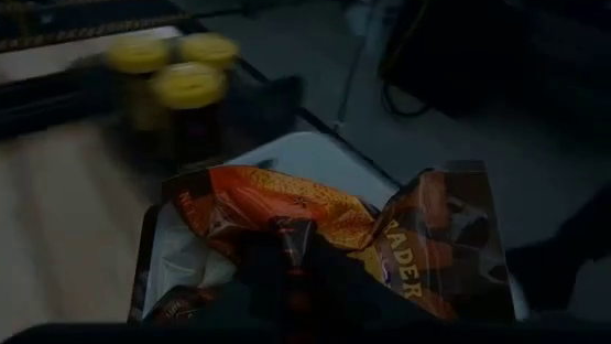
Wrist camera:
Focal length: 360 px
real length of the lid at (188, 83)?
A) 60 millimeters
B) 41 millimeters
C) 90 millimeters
A)
